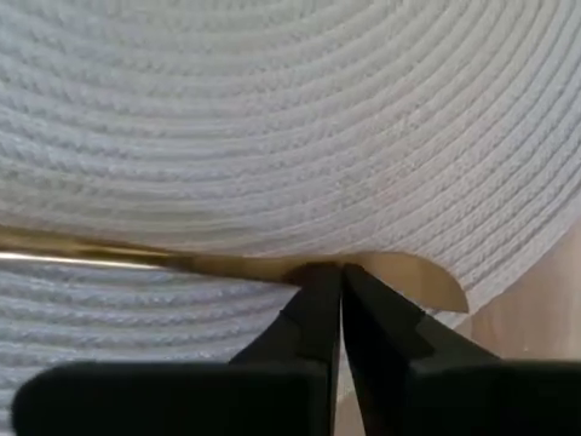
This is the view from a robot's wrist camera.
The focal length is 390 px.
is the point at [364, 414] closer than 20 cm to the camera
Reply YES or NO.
YES.
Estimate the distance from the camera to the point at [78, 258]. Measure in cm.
Around 9.7 cm.
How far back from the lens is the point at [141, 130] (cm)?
Around 9.9 cm.
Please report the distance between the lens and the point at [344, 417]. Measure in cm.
Around 11.8 cm.
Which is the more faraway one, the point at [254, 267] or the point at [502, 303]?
The point at [502, 303].
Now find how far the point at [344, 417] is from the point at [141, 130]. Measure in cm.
Around 10.0 cm.
